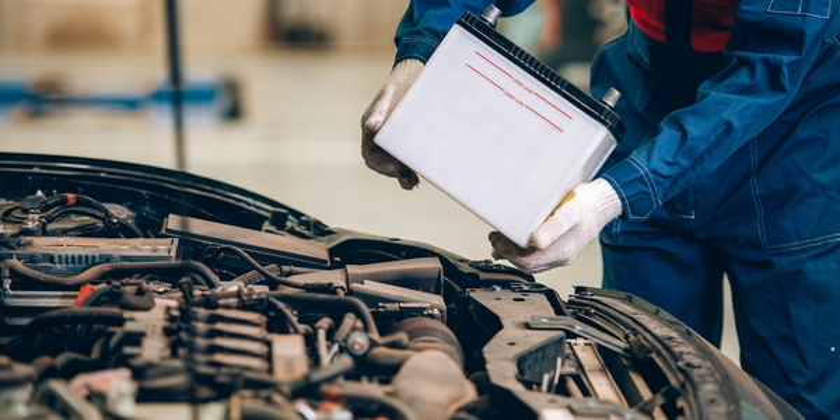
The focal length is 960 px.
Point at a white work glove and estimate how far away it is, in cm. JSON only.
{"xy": [380, 118], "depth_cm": 124.3}
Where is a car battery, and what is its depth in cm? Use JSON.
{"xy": [500, 129], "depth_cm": 113.1}
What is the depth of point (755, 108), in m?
1.179
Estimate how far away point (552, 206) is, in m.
1.121
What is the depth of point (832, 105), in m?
1.320
